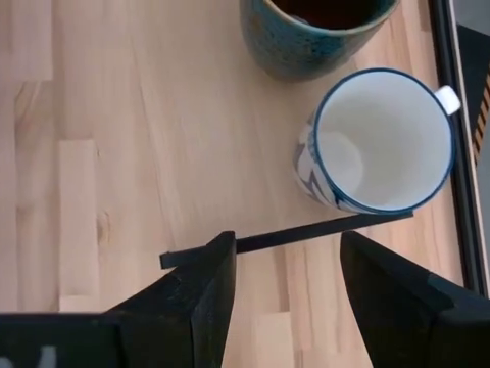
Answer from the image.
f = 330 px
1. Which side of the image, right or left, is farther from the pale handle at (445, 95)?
Left
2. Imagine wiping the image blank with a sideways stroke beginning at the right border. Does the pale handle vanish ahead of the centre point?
Yes
